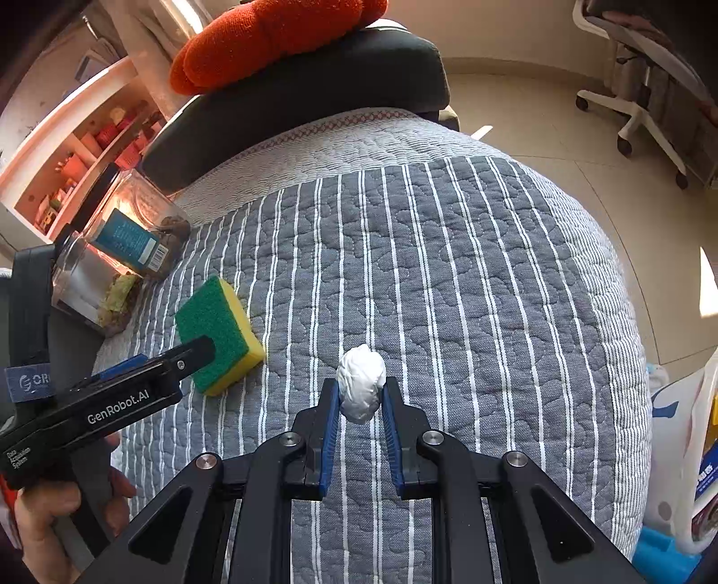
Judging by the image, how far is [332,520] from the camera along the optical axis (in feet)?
0.48

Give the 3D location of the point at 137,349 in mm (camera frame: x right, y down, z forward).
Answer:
(-278, 42, 260)

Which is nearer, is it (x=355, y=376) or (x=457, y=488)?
(x=457, y=488)

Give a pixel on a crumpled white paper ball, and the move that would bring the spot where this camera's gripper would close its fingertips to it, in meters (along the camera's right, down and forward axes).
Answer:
(362,389), offset (0.000, -0.002, -0.003)

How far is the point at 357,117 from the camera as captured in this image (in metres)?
0.30

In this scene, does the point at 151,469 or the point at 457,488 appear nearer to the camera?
the point at 457,488

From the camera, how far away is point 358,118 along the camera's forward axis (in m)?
0.30

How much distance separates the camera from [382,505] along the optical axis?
14.4 centimetres

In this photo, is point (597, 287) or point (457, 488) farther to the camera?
point (597, 287)

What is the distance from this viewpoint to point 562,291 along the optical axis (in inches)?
6.32

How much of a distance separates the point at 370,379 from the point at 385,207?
0.511ft

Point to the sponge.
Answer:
(220, 335)

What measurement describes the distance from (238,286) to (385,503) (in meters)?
0.22

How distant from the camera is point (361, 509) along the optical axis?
0.478 feet

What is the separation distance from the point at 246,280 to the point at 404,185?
0.17m

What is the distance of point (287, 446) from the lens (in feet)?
0.23

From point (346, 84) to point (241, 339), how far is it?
0.34 m

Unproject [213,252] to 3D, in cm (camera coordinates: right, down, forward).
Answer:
(-16.0, -6.9, 26.5)

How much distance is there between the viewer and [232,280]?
250mm
